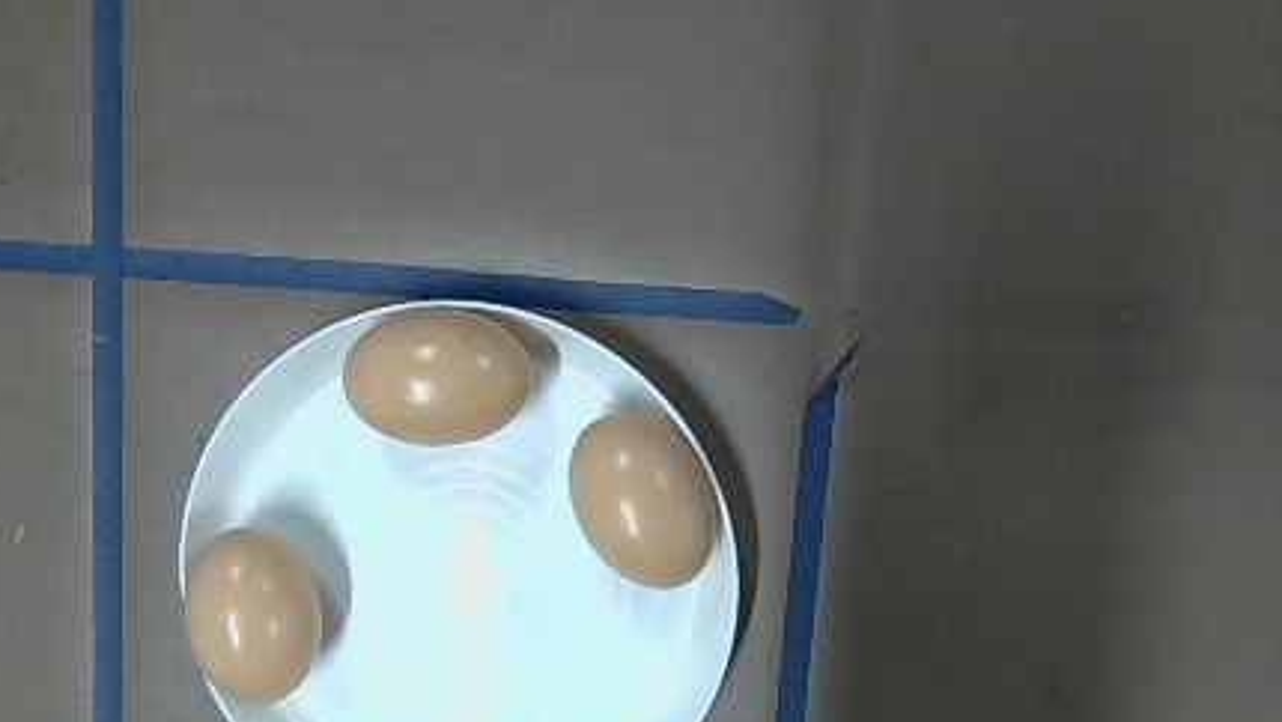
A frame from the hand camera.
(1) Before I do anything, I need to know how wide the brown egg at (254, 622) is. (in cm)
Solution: Around 4.1 cm
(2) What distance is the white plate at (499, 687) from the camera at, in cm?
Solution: Around 46.8 cm
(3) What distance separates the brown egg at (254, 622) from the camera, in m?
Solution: Around 0.437 m
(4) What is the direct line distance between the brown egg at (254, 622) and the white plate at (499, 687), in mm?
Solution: Around 83 mm
